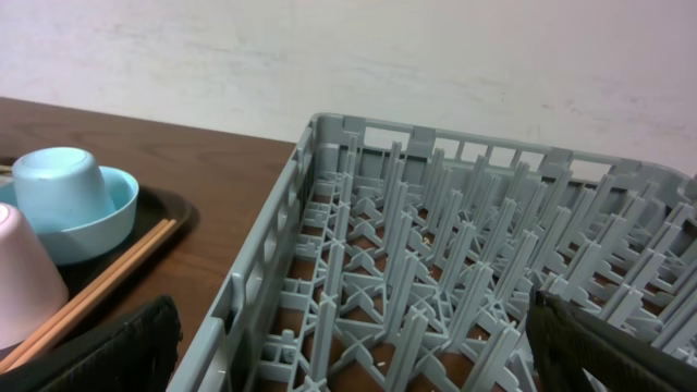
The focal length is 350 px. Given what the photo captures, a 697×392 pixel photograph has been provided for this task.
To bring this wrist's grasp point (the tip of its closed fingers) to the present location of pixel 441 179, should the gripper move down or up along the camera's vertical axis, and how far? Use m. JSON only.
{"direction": "up", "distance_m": 0.055}

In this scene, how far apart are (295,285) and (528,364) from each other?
19.6cm

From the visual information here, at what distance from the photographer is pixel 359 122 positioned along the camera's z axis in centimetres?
47.4

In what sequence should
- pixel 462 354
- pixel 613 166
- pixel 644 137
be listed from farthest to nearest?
pixel 644 137 → pixel 613 166 → pixel 462 354

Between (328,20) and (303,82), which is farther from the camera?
(303,82)

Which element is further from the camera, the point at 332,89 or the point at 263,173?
the point at 332,89

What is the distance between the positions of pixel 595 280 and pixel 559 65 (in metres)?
0.314

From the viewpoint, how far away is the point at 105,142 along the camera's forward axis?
536 mm

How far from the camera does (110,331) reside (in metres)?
0.073

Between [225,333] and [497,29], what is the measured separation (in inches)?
20.54

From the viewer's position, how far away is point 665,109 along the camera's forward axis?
0.523 meters

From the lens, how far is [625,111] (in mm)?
531

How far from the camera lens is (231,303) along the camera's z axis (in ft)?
0.652

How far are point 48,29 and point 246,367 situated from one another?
0.669 m

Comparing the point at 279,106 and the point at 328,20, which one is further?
the point at 279,106

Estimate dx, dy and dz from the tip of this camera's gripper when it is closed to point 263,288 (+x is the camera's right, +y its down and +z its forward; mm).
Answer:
(-57, 31, 153)

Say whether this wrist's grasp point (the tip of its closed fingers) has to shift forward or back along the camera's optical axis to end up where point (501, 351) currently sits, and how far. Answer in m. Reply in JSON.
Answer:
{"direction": "forward", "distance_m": 0.127}

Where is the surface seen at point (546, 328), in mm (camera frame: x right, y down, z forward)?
(47, 31, 82)

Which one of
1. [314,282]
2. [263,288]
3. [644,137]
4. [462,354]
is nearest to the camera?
[263,288]

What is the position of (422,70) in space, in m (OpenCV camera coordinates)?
(0.117, -0.190, 0.539)

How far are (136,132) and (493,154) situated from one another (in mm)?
569

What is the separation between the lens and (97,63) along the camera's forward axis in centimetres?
59.3

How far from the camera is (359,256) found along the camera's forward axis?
1.141 feet

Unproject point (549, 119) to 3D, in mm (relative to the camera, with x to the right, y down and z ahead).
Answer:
(320, -118, 551)

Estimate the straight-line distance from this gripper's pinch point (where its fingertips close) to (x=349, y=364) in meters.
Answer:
0.188

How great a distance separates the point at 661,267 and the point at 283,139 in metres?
0.553

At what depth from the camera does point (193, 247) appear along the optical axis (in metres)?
0.361
